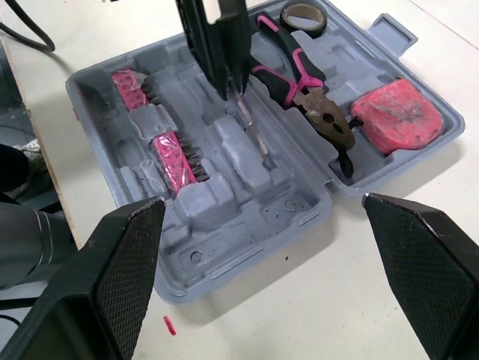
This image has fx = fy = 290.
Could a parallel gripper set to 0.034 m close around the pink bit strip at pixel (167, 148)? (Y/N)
Y.

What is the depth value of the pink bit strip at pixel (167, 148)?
0.209 m.

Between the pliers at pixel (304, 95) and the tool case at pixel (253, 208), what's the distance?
0.101 m.

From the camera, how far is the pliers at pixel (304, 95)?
0.231 m.

